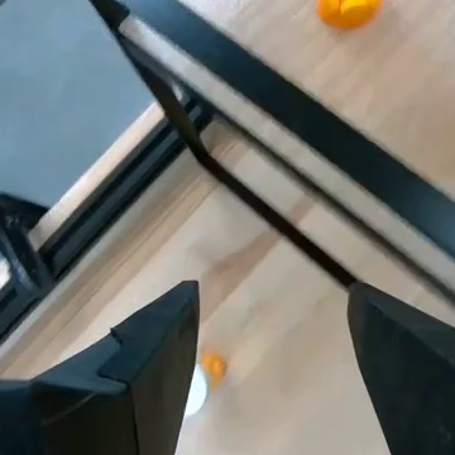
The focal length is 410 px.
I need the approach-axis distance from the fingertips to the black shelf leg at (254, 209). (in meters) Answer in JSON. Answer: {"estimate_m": 0.176}
